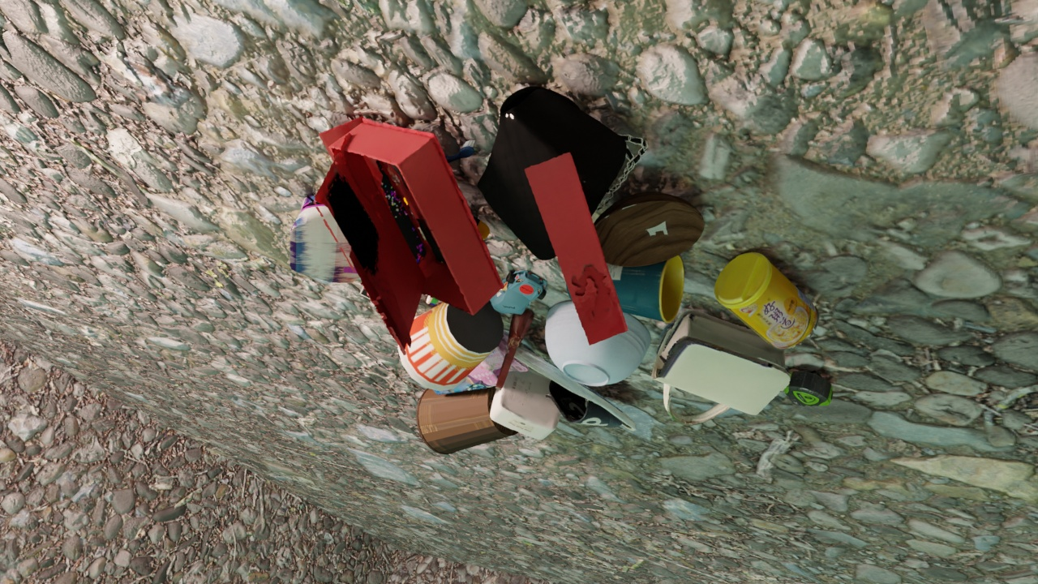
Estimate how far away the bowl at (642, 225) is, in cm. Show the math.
Endpoints: (595, 228), (704, 228)
Physical span ≈ 11.2 cm
Span in the image = 704 - 595 = 109 px
Focal length ≈ 740 px
Depth = focal length · physical span / span in the image = 740 · 11.2 / 109 = 76.0 cm
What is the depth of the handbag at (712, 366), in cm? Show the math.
Endpoints: (651, 373), (789, 373)
Physical span ≈ 18.0 cm
Span in the image = 789 - 651 = 138 px
Depth = focal length · physical span / span in the image = 740 · 18.0 / 138 = 96.5 cm
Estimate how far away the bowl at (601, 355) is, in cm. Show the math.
Endpoints: (544, 340), (650, 340)
Physical span ≈ 14.7 cm
Span in the image = 650 - 544 = 106 px
Depth = focal length · physical span / span in the image = 740 · 14.7 / 106 = 102.6 cm
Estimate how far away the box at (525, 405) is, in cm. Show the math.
Endpoints: (489, 414), (560, 414)
Physical span ≈ 11.9 cm
Span in the image = 560 - 489 = 71 px
Depth = focal length · physical span / span in the image = 740 · 11.9 / 71 = 124.0 cm
